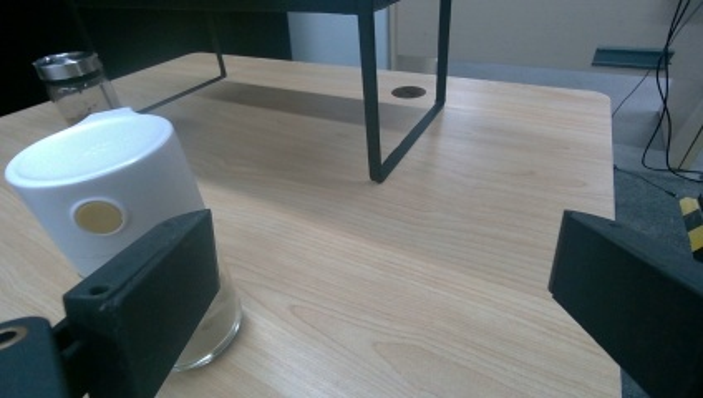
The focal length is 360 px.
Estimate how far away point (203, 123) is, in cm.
57.9
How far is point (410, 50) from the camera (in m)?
1.774
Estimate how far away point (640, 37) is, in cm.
127.5
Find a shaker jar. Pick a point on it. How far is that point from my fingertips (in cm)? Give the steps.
Where the fingertips would meet: at (379, 220), depth ≈ 11.2 cm
Shaker jar: at (68, 70), depth ≈ 45.0 cm
Ahead = object depth - fingertip depth = 45.0 - 11.2 = 33.8 cm
Right of the fingertips ≈ -36.4 cm
Down from the fingertips ≈ -16.8 cm
Distance = √(ahead² + right² + down²) = √(33.8² + (-36.4)² + (-16.8)²) = 52.4 cm
